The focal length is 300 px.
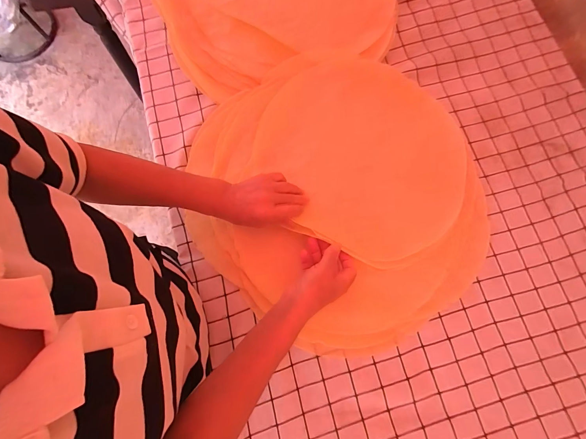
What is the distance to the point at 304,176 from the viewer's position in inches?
20.09

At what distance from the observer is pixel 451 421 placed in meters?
0.446

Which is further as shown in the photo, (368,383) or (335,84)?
(335,84)

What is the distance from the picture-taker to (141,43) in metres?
0.586

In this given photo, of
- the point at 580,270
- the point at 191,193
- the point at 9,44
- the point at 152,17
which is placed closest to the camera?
the point at 191,193

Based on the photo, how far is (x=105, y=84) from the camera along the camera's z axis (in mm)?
1415

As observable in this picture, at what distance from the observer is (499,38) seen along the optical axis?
630 mm

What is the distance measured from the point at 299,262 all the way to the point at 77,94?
163.7 centimetres

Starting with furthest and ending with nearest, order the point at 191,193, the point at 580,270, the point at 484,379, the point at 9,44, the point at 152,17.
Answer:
1. the point at 9,44
2. the point at 152,17
3. the point at 580,270
4. the point at 484,379
5. the point at 191,193

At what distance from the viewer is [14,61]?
4.682ft

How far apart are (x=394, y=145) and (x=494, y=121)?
0.206 meters

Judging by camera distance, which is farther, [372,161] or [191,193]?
[372,161]

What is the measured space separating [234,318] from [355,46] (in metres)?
0.523

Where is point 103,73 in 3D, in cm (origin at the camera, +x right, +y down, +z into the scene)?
(-93.2, -71.3, 142.5)

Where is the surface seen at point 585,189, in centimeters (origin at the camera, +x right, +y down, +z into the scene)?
(50.2, -5.0, 55.5)

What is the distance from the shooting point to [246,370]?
329 millimetres

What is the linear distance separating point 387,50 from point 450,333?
518 mm

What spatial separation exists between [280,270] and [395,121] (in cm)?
33.6

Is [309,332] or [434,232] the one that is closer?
[309,332]

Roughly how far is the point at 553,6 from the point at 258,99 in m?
0.693

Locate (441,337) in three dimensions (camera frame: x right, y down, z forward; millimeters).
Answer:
(230, 186, 479)

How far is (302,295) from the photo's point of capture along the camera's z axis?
36.2 centimetres

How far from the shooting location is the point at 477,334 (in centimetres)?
48.6
